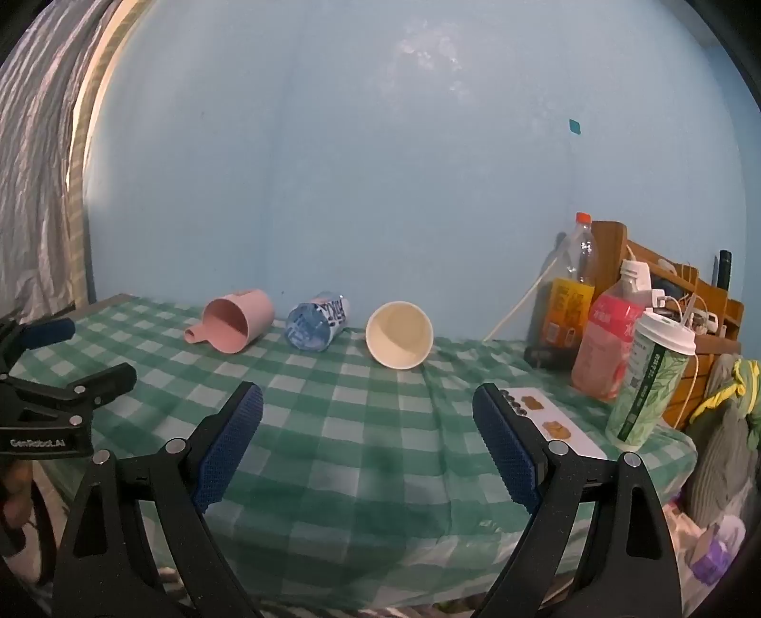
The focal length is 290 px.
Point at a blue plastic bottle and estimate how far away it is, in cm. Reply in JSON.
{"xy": [313, 324], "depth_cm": 38.4}
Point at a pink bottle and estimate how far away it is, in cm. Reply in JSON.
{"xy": [598, 372], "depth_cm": 30.3}
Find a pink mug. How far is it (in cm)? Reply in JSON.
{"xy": [233, 320], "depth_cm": 40.3}
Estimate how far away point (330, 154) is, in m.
0.45
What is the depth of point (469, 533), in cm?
14.1
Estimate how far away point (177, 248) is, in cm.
48.5
